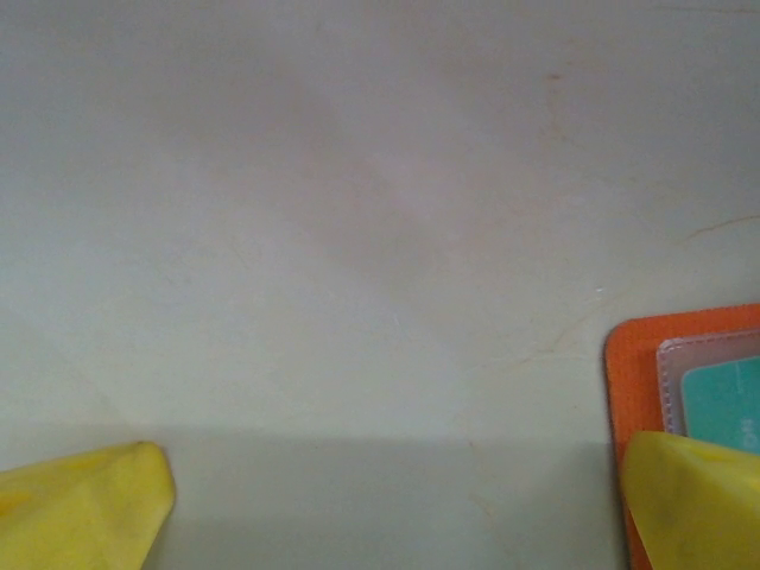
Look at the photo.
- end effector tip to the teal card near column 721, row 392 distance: 7.2 cm
